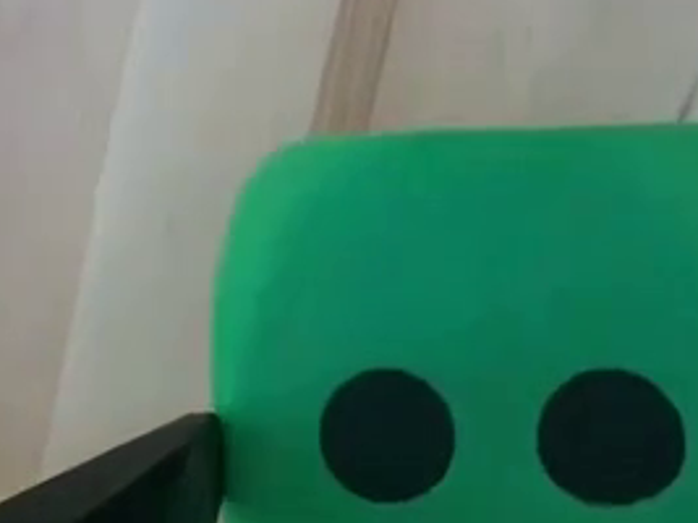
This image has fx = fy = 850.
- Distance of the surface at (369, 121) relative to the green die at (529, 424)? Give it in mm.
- about 97 millimeters
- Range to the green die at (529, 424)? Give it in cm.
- about 10.0 centimeters
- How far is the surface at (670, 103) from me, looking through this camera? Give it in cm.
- about 16.7 centimeters
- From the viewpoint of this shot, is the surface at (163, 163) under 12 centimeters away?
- nope
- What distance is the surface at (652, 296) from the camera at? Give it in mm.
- about 97 millimeters
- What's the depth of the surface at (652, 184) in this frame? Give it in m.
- about 0.099 meters
